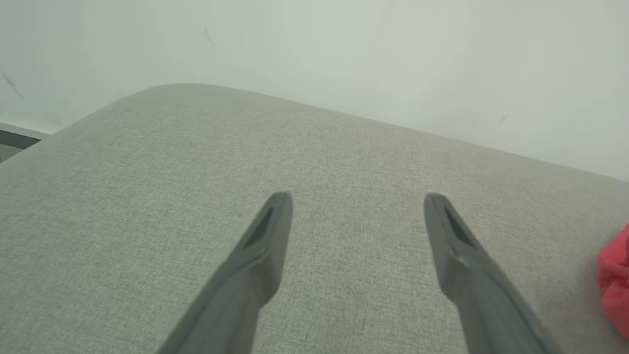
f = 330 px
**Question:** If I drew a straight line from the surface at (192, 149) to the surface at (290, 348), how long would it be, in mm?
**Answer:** 220 mm

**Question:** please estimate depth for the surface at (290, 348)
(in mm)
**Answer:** 180 mm

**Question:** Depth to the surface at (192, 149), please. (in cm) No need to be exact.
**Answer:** 33 cm

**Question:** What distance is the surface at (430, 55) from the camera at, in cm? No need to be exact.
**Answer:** 59 cm

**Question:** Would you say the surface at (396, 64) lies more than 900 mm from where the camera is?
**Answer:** no

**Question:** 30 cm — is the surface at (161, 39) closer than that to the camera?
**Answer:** no

